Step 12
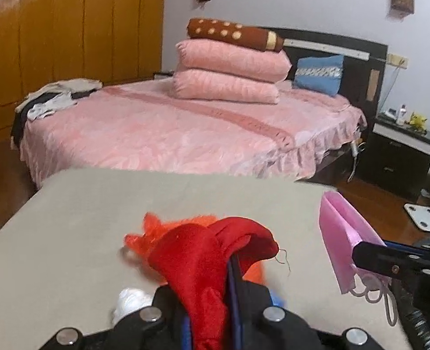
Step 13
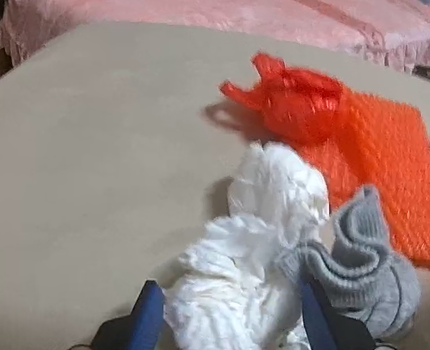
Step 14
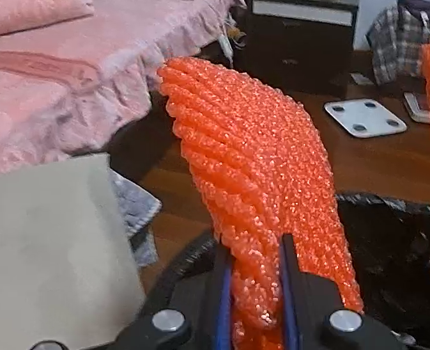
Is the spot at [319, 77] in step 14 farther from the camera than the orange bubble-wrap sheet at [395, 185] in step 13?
Yes.
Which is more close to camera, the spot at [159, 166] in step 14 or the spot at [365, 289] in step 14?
spot at [365, 289] in step 14
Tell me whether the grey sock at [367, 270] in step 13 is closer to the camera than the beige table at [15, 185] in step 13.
Yes.
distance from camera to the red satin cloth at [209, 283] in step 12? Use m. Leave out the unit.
0.09
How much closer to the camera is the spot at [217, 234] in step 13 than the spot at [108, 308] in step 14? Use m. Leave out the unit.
0.17
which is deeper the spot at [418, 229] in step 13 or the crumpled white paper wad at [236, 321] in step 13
spot at [418, 229] in step 13
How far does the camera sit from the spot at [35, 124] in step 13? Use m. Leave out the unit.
0.25
